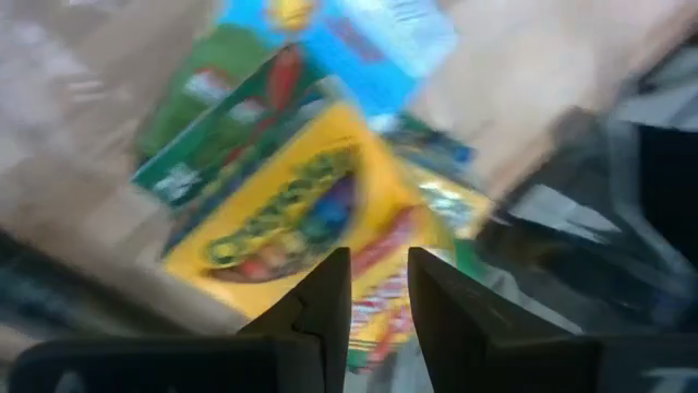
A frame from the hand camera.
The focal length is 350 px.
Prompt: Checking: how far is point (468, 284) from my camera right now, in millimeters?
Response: The camera is 79 mm from point (468, 284).

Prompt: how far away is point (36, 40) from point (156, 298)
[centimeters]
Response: I get 11.5 cm.

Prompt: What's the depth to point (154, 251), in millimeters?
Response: 160 mm, roughly.

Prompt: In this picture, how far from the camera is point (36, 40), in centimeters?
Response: The camera is 11.4 cm from point (36, 40).

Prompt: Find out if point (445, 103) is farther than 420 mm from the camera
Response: no

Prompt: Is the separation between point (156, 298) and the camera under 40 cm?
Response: yes

